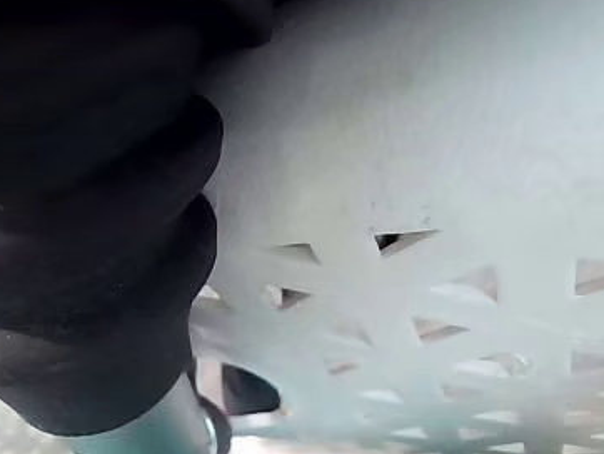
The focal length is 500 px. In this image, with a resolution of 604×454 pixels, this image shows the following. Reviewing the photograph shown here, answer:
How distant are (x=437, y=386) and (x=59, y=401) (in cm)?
7.9

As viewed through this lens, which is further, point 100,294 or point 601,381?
point 601,381

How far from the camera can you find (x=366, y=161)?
0.063 metres

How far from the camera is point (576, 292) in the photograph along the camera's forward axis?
85 mm

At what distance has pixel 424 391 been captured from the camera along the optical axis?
0.114 metres

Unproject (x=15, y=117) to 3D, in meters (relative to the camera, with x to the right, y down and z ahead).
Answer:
(-0.022, -0.008, 0.040)

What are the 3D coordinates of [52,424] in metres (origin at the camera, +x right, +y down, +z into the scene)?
(-0.035, 0.027, 0.068)

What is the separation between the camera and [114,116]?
0.149 ft

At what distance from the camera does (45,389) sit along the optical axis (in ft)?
0.203

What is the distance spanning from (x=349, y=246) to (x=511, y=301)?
0.103 ft

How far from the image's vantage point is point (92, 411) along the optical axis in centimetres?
6.8

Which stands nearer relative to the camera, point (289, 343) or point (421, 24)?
point (421, 24)

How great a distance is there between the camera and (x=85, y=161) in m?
0.046

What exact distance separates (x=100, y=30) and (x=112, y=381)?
4.6 cm

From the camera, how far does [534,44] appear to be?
4.8cm

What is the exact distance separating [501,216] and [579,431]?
86 mm

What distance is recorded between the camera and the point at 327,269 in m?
0.082

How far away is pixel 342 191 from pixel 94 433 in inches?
1.98

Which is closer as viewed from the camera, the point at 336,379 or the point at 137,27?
the point at 137,27

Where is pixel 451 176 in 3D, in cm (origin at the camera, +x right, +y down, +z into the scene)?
(1.8, -0.6, 6.2)

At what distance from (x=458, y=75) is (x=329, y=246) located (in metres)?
0.033
